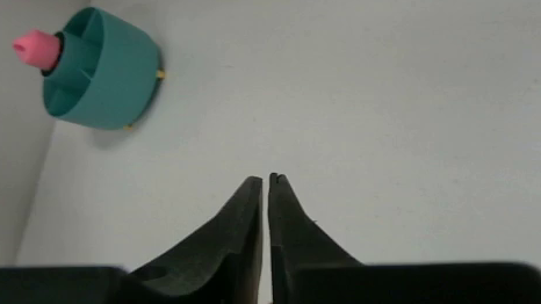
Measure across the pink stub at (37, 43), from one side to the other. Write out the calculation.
True size ~ 3.9 cm
Opposite edges: (30, 64), (41, 32)
Size in the image = sqrt((41 - 30)**2 + (64 - 32)**2) = 34 px
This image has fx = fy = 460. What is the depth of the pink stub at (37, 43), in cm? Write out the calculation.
Distance = focal length * true size / size in the image = 460 * 3.9 / 34 = 52.8 cm
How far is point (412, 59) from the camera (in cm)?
38.6
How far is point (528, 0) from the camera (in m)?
0.338
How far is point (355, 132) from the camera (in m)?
0.402
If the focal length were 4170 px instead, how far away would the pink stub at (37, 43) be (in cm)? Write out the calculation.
Distance = focal length * true size / size in the image = 4170 * 3.9 / 34 = 478.3 cm
